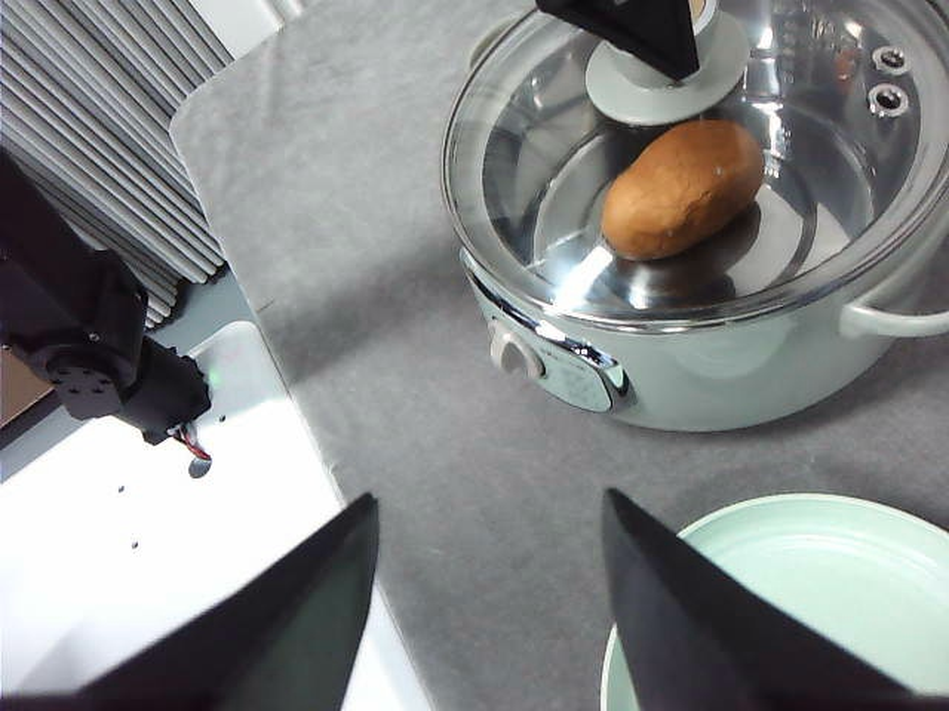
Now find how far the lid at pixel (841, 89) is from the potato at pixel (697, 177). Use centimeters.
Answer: 8.6 cm
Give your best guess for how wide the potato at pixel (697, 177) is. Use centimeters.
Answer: 6.0 cm
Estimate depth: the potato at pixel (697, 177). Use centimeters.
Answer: 34.8 cm
